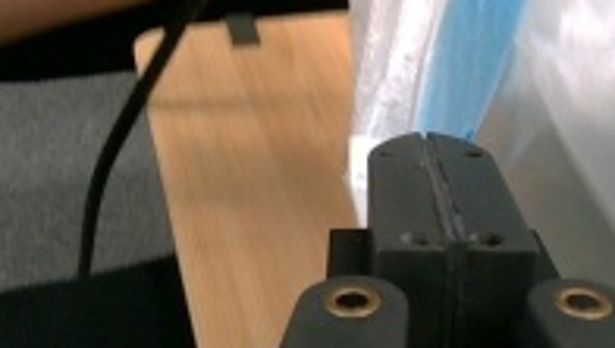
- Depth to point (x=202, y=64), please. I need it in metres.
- 0.47m.
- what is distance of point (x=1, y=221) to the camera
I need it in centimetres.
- 125cm.
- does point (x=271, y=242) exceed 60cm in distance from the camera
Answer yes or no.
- No.
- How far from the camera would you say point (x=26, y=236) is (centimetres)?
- 122cm.
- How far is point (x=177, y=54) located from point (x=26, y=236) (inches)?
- 34in.
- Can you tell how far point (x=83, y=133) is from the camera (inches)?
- 57in.
